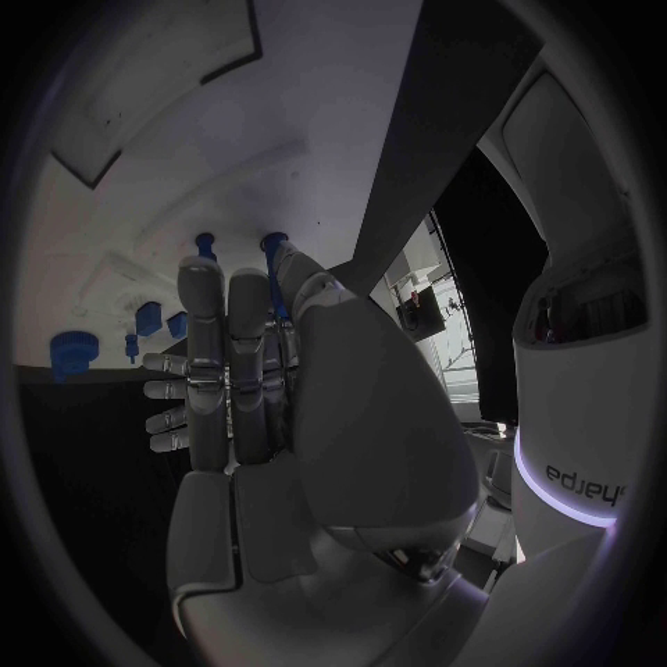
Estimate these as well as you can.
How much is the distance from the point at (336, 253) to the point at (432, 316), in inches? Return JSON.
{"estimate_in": 65.5}

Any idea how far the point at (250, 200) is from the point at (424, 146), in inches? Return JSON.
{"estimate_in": 4.9}

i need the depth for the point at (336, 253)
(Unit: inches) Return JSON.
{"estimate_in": 8.2}

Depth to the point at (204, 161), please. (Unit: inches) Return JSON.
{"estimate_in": 2.3}

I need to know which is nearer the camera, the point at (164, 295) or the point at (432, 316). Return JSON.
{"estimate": "point at (164, 295)"}

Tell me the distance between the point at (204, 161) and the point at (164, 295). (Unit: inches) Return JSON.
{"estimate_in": 4.1}

